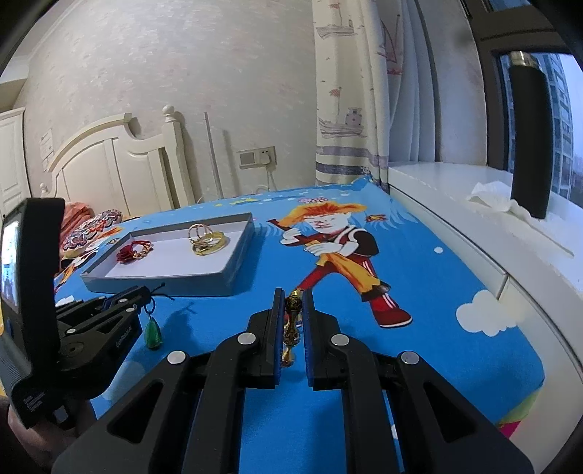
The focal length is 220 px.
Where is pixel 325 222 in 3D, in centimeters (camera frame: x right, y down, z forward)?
(5.4, -3.1, 38.0)

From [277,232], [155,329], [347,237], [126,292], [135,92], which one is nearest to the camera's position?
[126,292]

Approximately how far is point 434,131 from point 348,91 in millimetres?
293

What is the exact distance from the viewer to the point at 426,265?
23.6cm

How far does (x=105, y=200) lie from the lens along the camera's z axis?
994mm

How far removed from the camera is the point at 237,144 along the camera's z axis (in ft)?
3.117

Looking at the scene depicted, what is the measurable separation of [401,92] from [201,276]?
1.758 feet

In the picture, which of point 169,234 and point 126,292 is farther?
point 169,234

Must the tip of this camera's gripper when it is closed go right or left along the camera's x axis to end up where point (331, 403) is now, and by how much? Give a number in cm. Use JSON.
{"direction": "right", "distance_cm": 2.5}

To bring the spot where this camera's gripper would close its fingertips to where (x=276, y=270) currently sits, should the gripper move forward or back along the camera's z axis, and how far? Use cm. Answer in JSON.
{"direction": "forward", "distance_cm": 14.5}

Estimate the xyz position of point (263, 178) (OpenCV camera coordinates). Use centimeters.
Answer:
(-14.0, -29.3, 102.5)

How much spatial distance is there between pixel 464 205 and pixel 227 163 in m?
0.985

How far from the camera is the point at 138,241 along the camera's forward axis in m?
0.375

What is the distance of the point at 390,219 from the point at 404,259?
0.126 meters

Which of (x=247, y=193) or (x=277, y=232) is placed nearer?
(x=277, y=232)

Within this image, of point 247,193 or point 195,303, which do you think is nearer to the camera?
point 195,303

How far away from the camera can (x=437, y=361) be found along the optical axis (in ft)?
0.429

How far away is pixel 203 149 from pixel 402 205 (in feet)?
3.031

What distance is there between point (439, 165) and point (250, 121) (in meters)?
0.800

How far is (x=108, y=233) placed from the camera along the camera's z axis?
1.627 feet

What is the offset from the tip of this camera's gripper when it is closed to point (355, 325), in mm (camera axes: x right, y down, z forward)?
(53, 38, 54)

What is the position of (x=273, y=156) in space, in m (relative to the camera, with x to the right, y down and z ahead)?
(-0.090, -0.384, 0.980)

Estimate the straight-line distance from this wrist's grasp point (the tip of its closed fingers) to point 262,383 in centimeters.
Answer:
7.1

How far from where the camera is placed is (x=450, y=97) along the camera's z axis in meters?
0.398

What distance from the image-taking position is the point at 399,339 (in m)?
0.159

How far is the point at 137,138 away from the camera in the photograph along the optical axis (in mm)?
894

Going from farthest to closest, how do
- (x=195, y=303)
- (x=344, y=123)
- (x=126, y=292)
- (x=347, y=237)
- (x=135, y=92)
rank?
(x=135, y=92) → (x=344, y=123) → (x=347, y=237) → (x=195, y=303) → (x=126, y=292)
